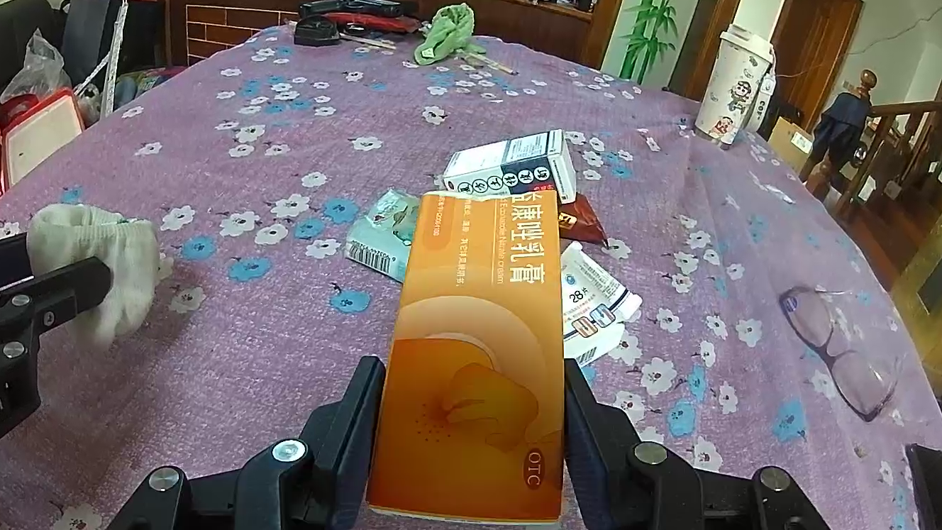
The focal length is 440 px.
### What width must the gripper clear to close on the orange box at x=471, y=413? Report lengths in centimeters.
4.5 cm

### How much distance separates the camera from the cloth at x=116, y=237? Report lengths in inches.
5.0 in

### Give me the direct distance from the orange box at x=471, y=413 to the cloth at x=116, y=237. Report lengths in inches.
5.7 in

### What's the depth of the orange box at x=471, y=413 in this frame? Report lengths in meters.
0.100 m

